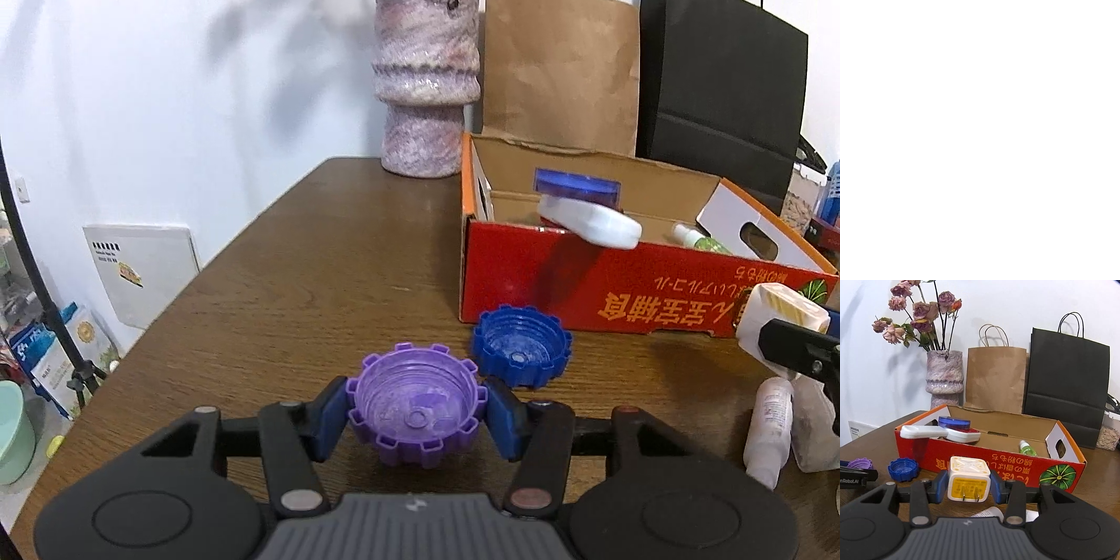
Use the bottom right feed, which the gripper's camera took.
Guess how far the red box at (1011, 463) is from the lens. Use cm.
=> 22.0 centimeters
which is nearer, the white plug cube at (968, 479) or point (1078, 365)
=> The white plug cube at (968, 479)
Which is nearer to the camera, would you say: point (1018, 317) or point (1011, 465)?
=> Point (1011, 465)
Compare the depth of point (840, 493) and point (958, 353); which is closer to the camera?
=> Point (840, 493)
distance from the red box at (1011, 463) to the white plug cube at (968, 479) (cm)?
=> 11.0 centimeters
